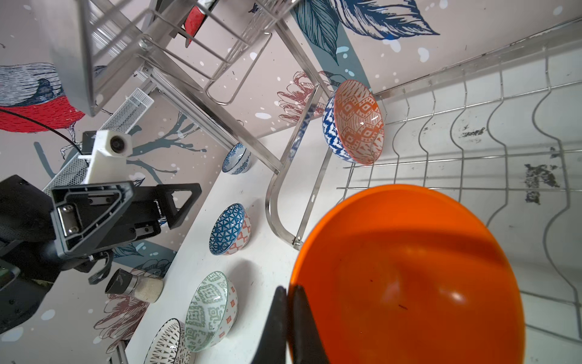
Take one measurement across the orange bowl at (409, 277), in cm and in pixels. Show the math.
Physical size ≈ 10.1 cm
Edge pixels: (292, 274), (513, 274)
Size in the image = 513 − 292 = 221 px
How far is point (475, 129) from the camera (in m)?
0.285
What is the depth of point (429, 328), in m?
0.115
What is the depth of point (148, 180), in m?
0.713
